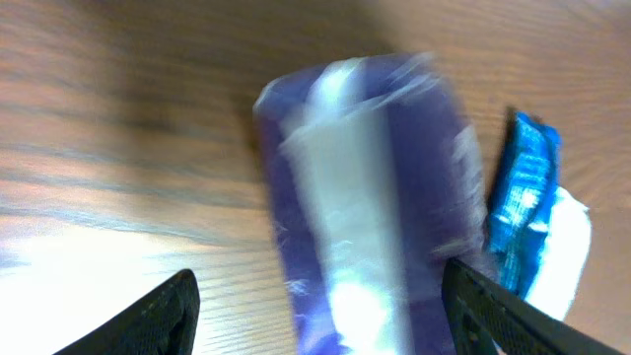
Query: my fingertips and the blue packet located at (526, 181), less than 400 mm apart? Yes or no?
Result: yes
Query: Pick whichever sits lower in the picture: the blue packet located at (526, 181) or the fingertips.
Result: the fingertips
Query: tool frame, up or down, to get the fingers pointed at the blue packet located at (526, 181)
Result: down
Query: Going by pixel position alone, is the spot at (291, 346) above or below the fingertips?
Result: below
